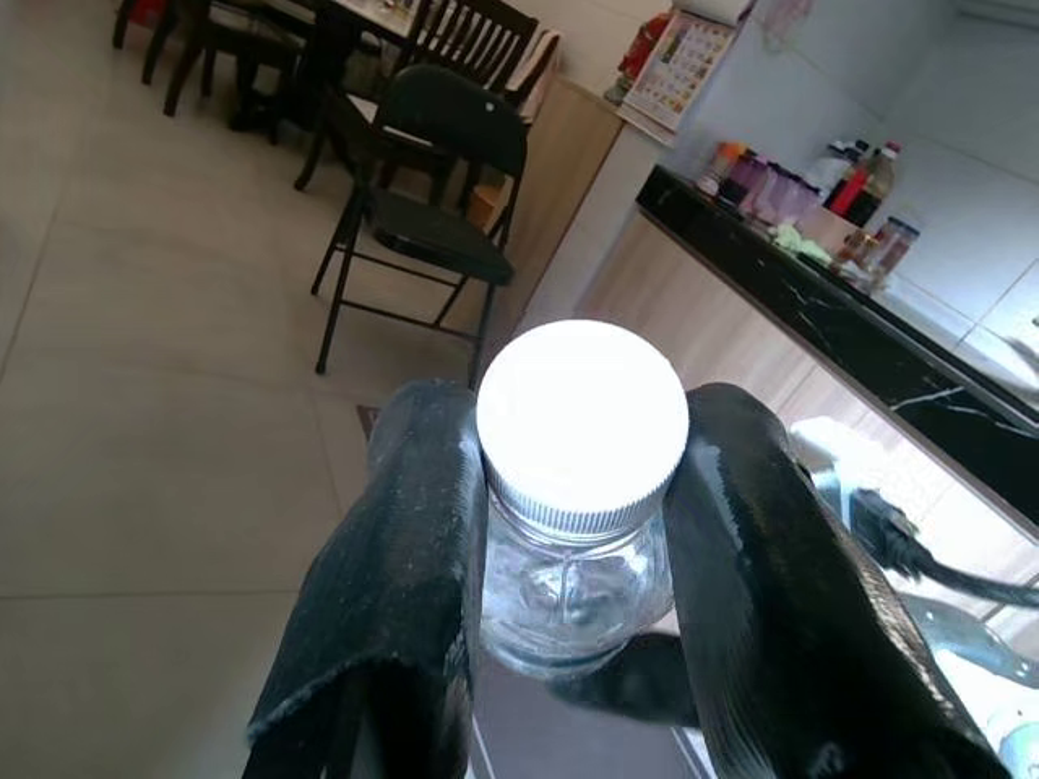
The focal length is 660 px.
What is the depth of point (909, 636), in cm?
6.1
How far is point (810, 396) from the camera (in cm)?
101.6
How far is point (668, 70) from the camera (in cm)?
133.1
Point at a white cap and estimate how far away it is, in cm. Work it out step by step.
Pixel: (582, 413)
Edge pixels: (479, 430), (687, 430)
Apparent size = 687 − 479 = 208 px
True size ≈ 2.6 cm
Depth = focal length × true size / apparent size = 660 × 2.6 / 208 = 8.2 cm
